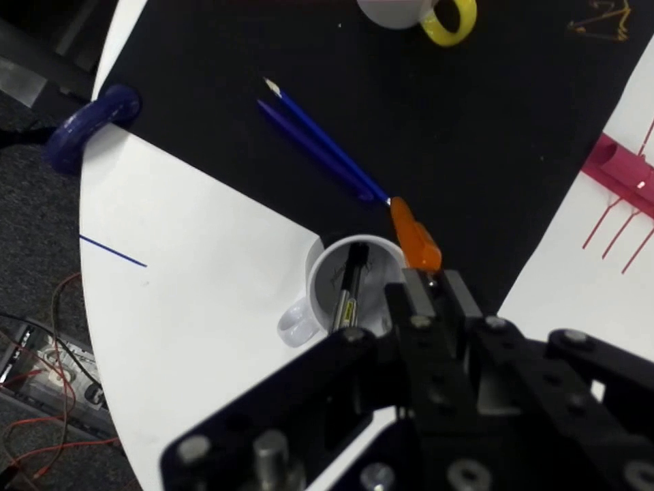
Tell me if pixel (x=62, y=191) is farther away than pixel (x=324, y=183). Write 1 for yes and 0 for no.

1

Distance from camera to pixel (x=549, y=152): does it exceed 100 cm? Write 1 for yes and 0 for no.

0

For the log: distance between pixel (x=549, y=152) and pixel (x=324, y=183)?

22.6 cm

